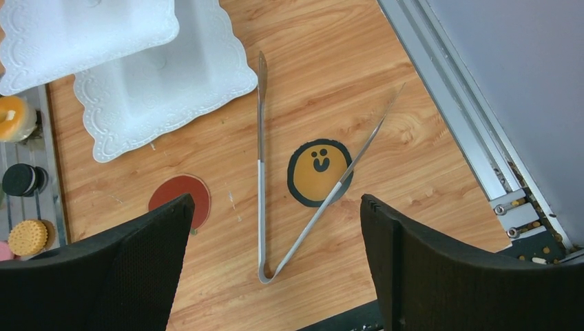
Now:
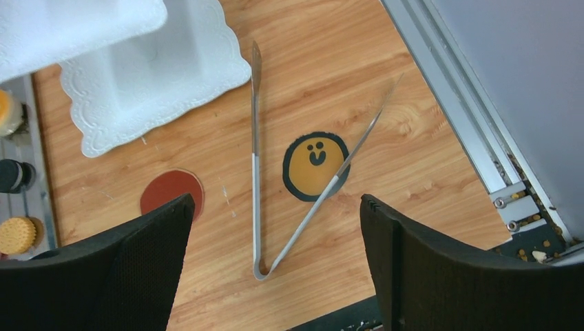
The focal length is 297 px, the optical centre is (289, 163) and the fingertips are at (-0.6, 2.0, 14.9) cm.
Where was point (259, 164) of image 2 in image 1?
[264, 170]
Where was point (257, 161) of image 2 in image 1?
[262, 167]
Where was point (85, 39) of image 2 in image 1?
[101, 51]
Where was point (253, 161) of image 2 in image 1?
[258, 167]
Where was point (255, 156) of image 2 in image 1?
[261, 162]
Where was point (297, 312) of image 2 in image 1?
[301, 315]
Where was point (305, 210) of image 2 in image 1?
[309, 215]
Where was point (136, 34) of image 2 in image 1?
[149, 46]
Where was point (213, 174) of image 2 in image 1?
[220, 179]
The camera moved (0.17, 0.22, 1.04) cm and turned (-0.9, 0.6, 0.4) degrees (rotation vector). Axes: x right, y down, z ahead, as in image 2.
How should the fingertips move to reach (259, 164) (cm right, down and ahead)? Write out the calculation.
Same point in image 1: (264, 170)
Lens distortion: small
With the camera's turn undone = (264, 170) rotated by (0.9, -0.6, -0.4) degrees = (261, 166)
Parallax in x = 261 - 259 = 2 px, too small to triangulate
Depth ≈ 37.0 cm
Right of the camera = (x - centre x) * depth / focal length = (259 - 289) * 37.0 / 297 = -3.7 cm
Down from the camera = (y - centre y) * depth / focal length = (164 - 163) * 37.0 / 297 = 0.1 cm
Offset = (right, down, depth) - fingertips = (-3.7, 0.1, 37.0) - (-0.6, 2.0, 14.9) = (-3.1, -1.9, 22.1) cm
Would the fingertips close on that exact spot? no
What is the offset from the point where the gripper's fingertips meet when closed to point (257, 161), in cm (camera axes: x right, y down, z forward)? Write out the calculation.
Same point in image 1: (262, 167)
Lens distortion: small
With the camera's turn undone = (262, 167) rotated by (0.9, -0.6, -0.4) degrees = (259, 163)
Parallax in x = 259 - 257 = 2 px, too small to triangulate
Depth ≈ 36.6 cm
Right of the camera ≈ -4.0 cm
Down from the camera ≈ -0.4 cm
Offset = (right, down, depth) - fingertips = (-4.0, -0.4, 36.6) - (-0.6, 2.0, 14.9) = (-3.4, -2.4, 21.7) cm
Would the fingertips close on that exact spot? no
